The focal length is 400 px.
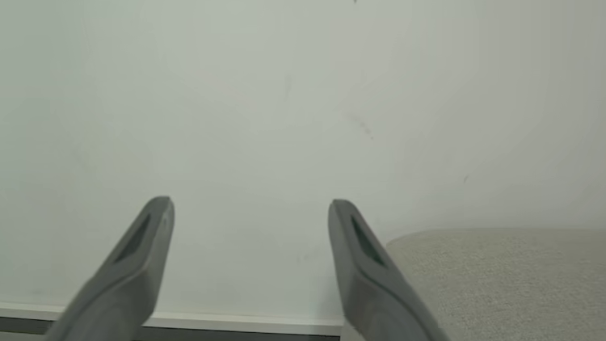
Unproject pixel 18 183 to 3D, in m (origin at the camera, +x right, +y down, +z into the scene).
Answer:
(-0.465, 0.020, 0.582)

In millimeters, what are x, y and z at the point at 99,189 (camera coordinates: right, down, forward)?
(-329, 30, 593)

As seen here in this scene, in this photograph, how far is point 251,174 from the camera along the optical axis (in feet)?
1.951

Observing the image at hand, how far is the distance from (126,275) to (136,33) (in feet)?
1.711

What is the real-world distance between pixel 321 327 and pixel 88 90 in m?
0.550

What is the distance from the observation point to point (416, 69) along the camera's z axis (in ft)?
1.798

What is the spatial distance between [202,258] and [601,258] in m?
0.526

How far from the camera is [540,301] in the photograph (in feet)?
1.155

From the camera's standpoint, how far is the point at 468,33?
53.4 centimetres

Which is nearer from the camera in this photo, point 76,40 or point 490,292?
point 490,292

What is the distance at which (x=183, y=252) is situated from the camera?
2.107 ft

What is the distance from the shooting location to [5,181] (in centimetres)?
57.9

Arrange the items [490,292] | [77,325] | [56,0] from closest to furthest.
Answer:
1. [77,325]
2. [490,292]
3. [56,0]

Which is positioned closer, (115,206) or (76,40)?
(76,40)

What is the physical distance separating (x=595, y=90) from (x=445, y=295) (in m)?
0.386

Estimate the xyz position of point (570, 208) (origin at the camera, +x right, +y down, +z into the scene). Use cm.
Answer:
(39.9, 5.8, 63.4)

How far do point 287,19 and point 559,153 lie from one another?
42.9 cm

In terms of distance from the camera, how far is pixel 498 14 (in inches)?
20.69

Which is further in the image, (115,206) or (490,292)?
(115,206)

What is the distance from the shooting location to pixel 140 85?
53.7 cm

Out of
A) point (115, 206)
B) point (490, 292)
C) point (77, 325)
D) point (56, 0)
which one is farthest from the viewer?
point (115, 206)

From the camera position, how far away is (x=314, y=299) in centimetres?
69.0

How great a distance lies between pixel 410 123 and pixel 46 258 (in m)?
0.645
